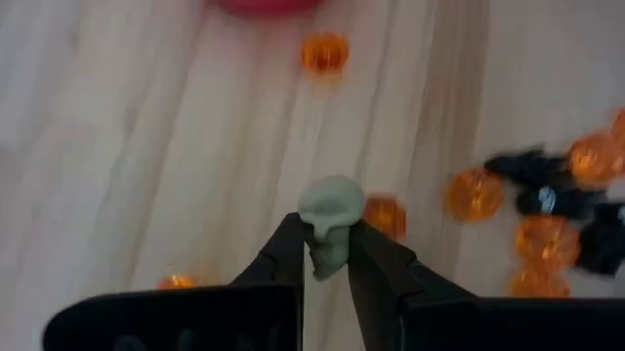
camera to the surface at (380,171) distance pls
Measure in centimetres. Depth: 14.7cm.
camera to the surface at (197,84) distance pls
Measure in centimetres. Depth: 15.7cm.
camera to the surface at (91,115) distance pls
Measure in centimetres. Depth: 15.6cm.
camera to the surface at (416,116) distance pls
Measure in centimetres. Depth: 15.1cm.
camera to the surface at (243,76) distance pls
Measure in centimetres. Depth: 15.7cm.
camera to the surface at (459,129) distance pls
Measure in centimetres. Depth: 14.9cm.
